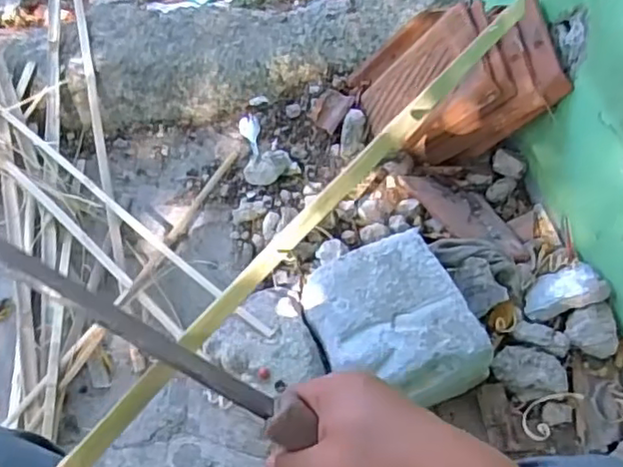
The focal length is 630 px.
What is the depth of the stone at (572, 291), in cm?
88.4
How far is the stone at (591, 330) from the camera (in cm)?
85.0
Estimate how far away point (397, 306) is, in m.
0.814
